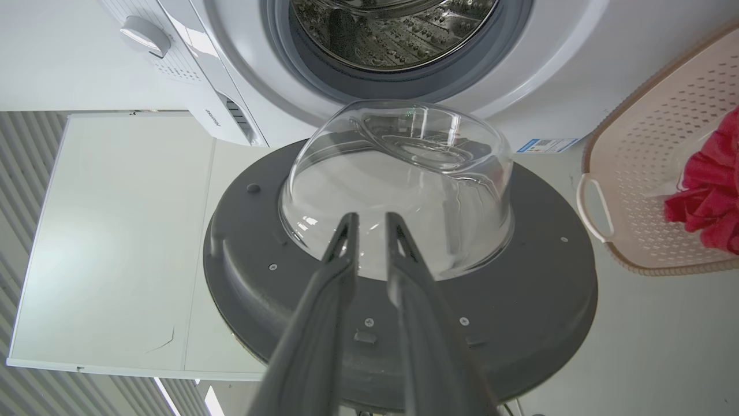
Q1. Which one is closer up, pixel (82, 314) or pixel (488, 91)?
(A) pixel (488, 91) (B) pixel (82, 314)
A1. A

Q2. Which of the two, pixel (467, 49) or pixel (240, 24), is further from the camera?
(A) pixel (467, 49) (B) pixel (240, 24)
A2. A

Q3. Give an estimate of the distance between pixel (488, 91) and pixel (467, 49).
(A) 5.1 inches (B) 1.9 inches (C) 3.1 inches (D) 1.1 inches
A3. C

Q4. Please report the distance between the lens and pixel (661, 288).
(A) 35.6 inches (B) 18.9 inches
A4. B

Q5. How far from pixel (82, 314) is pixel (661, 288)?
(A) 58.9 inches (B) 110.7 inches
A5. A

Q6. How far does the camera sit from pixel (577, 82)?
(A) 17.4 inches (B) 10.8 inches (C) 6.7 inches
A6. A

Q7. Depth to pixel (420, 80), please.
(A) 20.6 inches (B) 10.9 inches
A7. A

